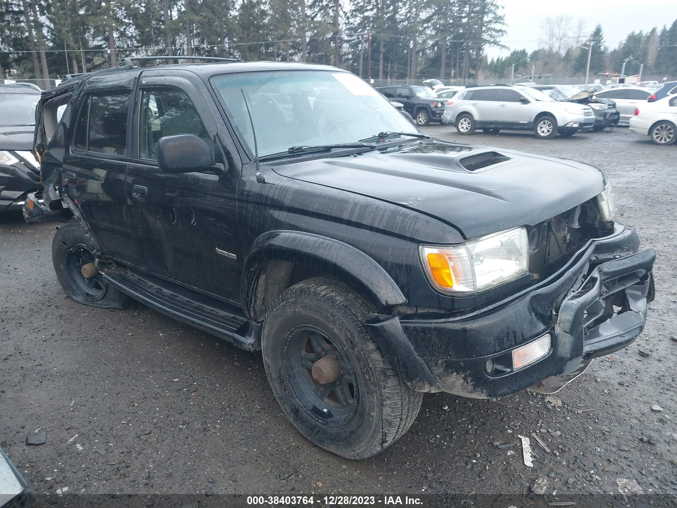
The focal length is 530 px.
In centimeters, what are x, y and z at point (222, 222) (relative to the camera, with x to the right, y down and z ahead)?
(-66, -18, 303)

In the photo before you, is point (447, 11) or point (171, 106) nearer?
point (171, 106)

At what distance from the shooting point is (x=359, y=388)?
8.09 ft

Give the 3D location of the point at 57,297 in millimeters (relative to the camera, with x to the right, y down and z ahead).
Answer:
(-2723, 419, 5117)

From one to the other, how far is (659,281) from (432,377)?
373 centimetres

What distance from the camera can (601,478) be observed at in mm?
2535

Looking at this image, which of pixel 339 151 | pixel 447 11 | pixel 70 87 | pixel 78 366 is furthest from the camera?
pixel 447 11

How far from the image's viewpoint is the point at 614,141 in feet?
51.8

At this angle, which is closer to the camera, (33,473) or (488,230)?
(488,230)

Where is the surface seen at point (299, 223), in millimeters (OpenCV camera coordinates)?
(-191, -150, 2602)

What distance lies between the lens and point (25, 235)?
7.40 meters

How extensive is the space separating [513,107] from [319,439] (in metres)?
16.4

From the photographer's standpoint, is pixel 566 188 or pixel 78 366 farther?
pixel 78 366

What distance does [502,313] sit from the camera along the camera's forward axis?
2188mm

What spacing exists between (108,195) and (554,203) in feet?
9.99

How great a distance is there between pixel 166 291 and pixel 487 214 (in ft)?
7.85

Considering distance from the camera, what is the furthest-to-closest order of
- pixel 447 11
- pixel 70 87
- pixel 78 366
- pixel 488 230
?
pixel 447 11
pixel 70 87
pixel 78 366
pixel 488 230

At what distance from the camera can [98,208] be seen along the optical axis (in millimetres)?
4047

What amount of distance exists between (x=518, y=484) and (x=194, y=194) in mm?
2341

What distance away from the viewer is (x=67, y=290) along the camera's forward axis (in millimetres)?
4953

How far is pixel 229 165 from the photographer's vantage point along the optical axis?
295cm

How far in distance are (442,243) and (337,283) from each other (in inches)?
24.0

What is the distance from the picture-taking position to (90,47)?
144 ft
